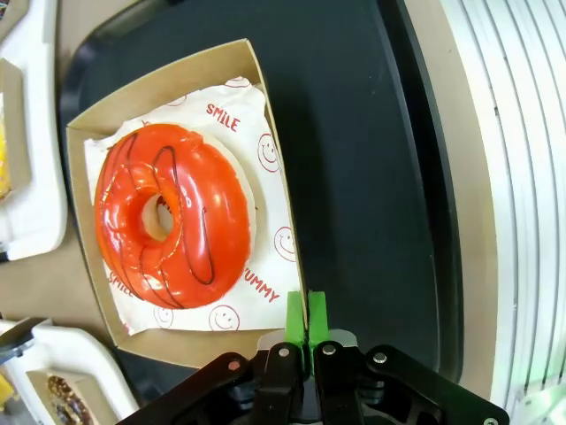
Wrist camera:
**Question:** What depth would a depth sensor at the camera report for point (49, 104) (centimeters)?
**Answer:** 20.6

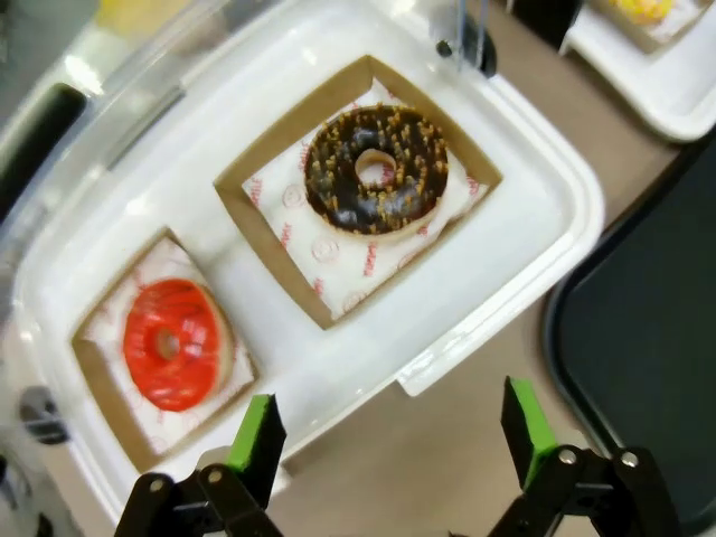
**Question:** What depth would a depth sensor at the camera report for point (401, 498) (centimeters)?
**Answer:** 25.0

